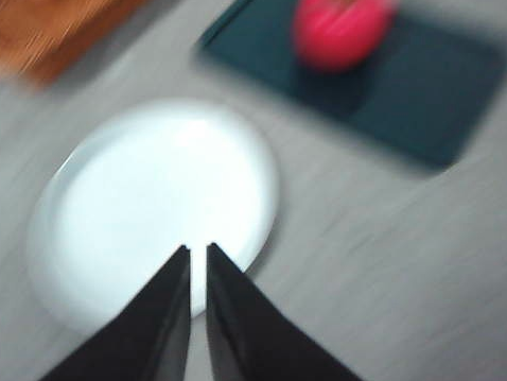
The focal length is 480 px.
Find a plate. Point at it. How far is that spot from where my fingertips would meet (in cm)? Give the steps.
Where the fingertips would meet: pixel (199, 259), depth ≈ 12.3 cm
Plate: pixel (156, 198), depth ≈ 39.8 cm
Forward = object depth − fingertip depth = 39.8 − 12.3 = 27.5 cm
Right of the fingertips ≈ -3.4 cm
Down from the fingertips ≈ 1.5 cm
Total distance = √(forward² + right² + down²) = √(27.5² + (-3.4)² + 1.5²) = 27.7 cm
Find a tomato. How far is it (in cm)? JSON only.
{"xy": [341, 14], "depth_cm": 40.4}
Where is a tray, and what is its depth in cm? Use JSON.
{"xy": [422, 93], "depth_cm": 42.3}
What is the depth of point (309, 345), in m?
0.077
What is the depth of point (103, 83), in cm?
48.9
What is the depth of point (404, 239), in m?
0.354
